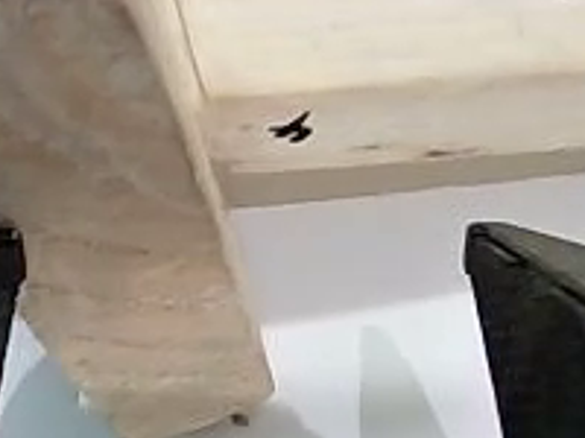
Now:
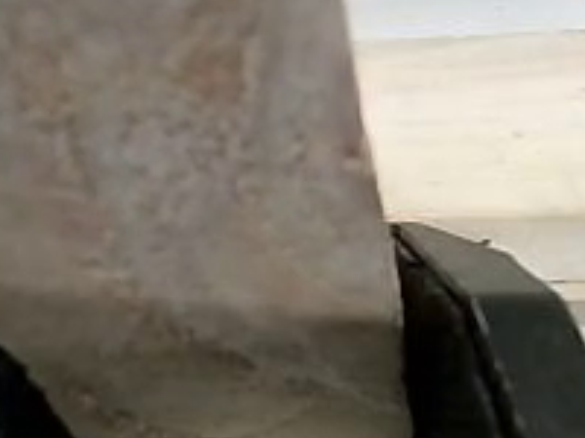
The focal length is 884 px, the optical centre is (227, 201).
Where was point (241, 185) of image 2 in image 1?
[28, 6]
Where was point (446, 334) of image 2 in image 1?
on the gripper
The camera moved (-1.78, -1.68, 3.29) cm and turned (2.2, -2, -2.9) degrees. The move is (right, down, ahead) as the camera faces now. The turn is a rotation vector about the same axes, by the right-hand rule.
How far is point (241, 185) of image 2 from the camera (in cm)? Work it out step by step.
Match in image 1: (28, 6)
Lens distortion: small
With the camera's turn undone = (28, 6) rotated by (-2.2, 2, 2.9) degrees = (71, 34)
Shift in x = 71 - 241 = -170 px
Pixels from centre = 71 - 227 = -156 px
Depth = (focal length * move right - pixels from centre * move ahead) / shift = (884 * (-1.78) - (-156) * 3.29) / (-170) = (-1573.52 - (-513.24)) / (-170) = -1060.28 / (-170) = 6.2 cm
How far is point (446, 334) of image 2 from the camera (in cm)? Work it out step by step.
Match in image 1: it moves with the camera, so can't triangulate
Depth by eye ~ 7.6 cm
